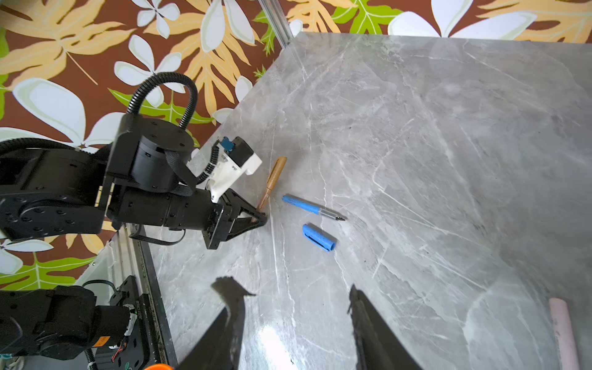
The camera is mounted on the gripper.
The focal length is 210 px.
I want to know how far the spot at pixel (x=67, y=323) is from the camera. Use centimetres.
31.7 cm
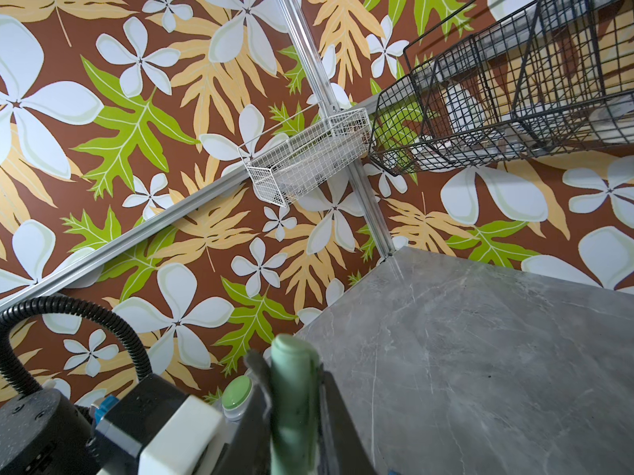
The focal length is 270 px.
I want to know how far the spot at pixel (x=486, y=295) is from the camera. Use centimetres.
54.4 cm
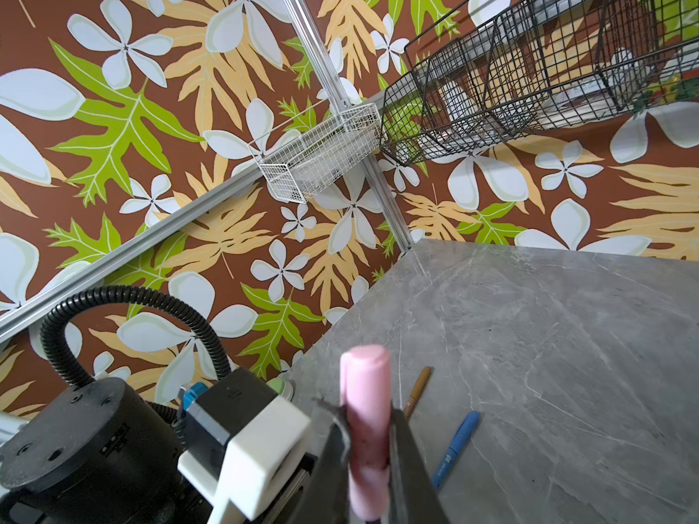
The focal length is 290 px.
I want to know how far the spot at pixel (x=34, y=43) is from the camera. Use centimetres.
51.2 cm
